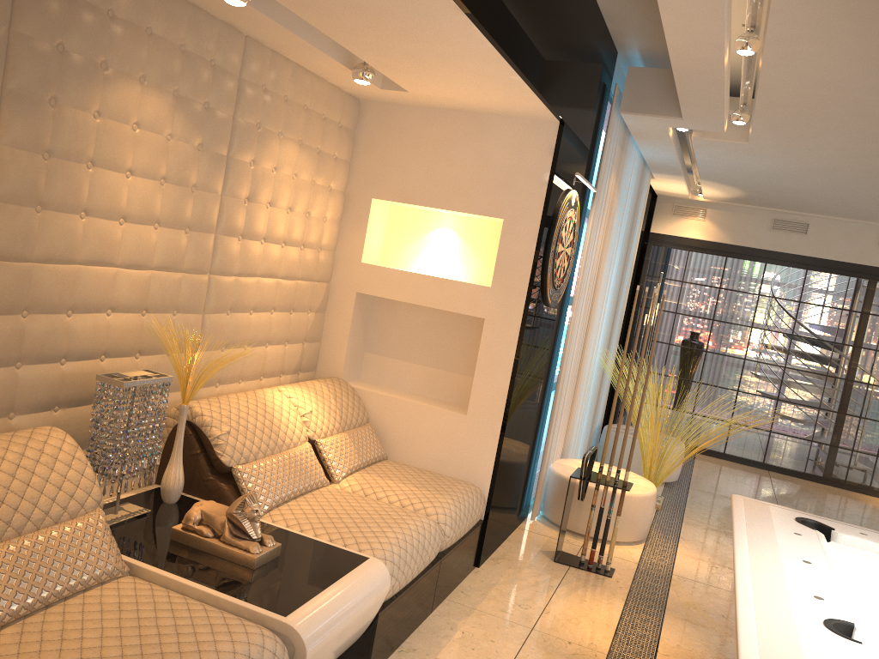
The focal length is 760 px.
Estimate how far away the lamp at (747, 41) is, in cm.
330.3
